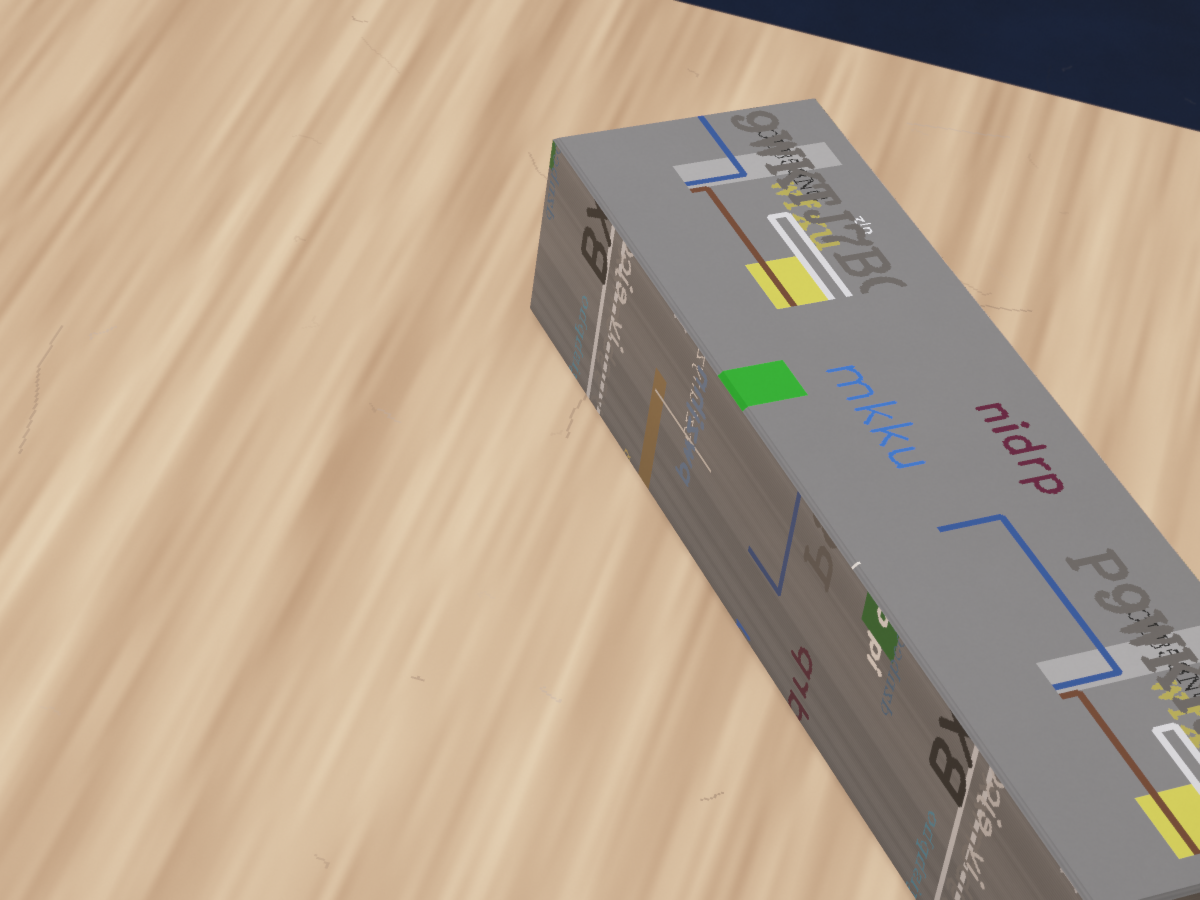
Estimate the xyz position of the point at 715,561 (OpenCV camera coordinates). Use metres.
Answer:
(0.018, 0.017, 0.555)

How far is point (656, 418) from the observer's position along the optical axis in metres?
0.566

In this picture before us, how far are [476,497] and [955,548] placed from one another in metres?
0.089

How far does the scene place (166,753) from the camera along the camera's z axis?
51.7 cm

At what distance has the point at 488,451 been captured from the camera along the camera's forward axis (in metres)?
0.578

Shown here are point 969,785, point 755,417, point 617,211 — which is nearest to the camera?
point 969,785

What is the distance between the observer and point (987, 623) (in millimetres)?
505

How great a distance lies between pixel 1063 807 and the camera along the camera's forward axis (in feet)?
1.568

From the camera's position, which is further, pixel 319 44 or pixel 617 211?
pixel 319 44

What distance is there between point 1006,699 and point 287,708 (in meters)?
0.108

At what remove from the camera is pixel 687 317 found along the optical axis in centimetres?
55.1

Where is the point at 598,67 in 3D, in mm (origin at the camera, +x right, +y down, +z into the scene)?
(0, -72, 668)

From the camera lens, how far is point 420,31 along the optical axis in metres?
0.671

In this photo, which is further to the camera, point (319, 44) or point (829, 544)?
point (319, 44)

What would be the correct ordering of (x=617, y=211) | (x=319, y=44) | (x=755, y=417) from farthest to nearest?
(x=319, y=44) > (x=617, y=211) > (x=755, y=417)

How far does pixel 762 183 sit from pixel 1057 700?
0.123 meters

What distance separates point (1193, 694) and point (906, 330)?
0.280ft

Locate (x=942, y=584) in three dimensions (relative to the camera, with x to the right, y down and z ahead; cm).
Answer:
(4.9, 1.9, 51.0)

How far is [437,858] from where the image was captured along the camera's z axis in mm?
507

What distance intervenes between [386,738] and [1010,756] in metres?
0.096

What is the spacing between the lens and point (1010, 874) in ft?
1.586
